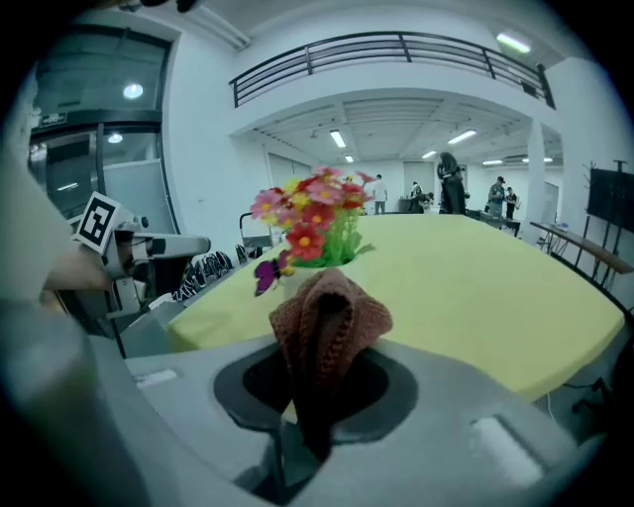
Question: How far off is the surface at x=222, y=147 from whoever took this picture (feet)?
Answer: 6.7 ft.

Question: Tell me the distance from the camera to the surface at x=254, y=163. (Unit: feet)
Answer: 9.3 ft.

Question: Which is the more faraway one, the surface at x=194, y=171 or the surface at x=242, y=133?
Answer: The surface at x=242, y=133.

Question: Tell me the distance from the viewpoint to the surface at x=244, y=204. (Unit: feet)
Answer: 9.0 ft.

Question: How far is the surface at x=194, y=171 from the surface at x=222, y=147 (feet)?
Answer: 2.5 ft.

